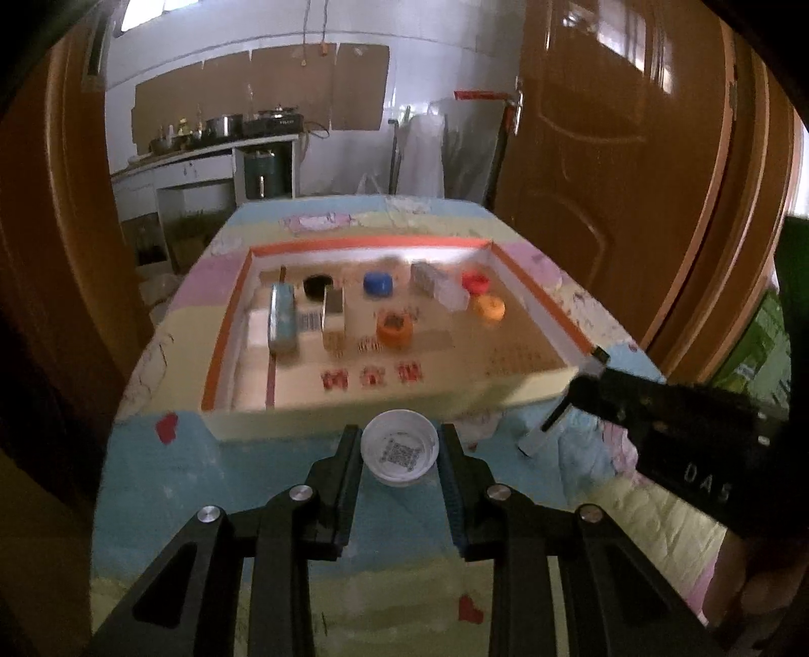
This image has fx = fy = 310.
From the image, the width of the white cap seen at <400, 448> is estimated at 3.0 centimetres.
